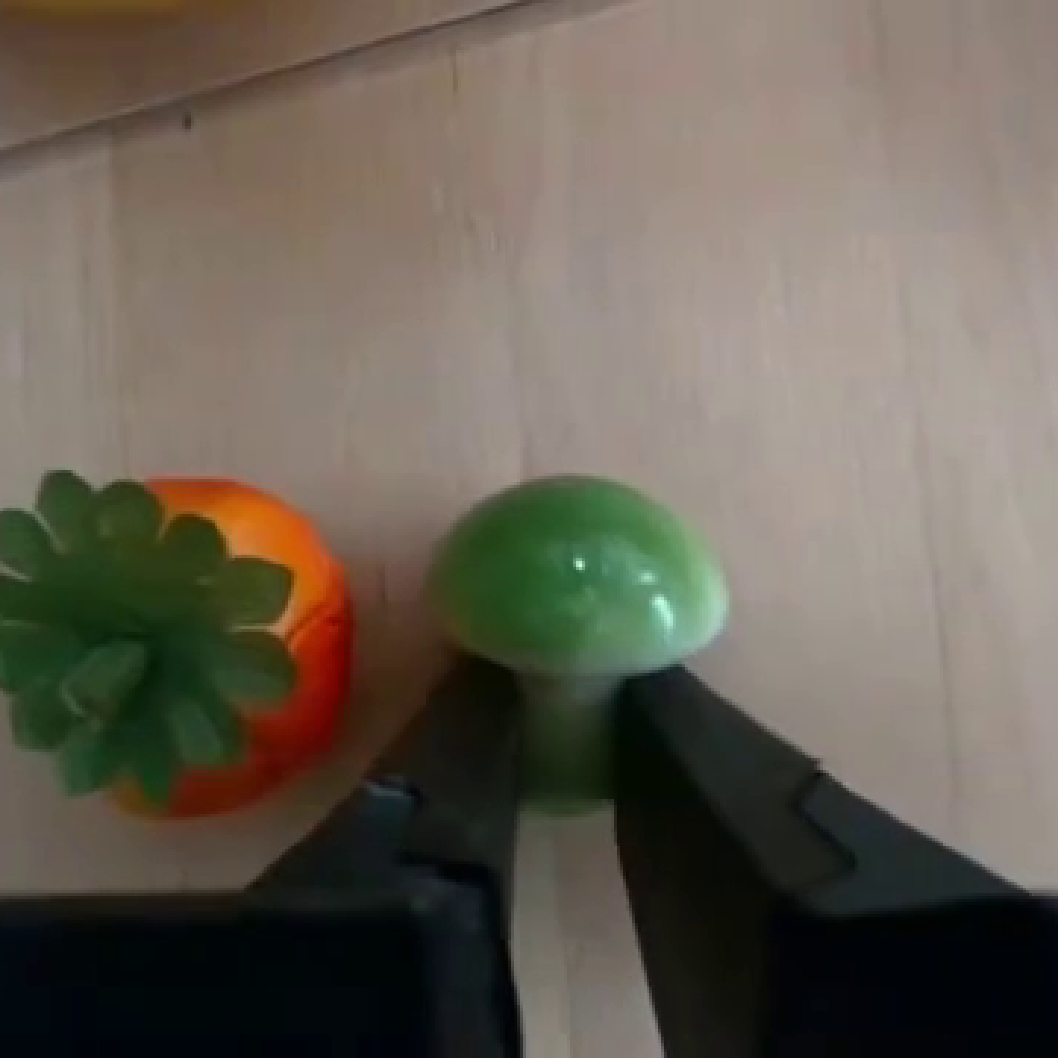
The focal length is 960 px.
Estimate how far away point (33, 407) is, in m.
0.113
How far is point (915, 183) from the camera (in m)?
0.114
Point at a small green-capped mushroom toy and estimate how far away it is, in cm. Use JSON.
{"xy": [574, 577], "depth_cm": 8.9}
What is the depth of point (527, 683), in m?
0.093
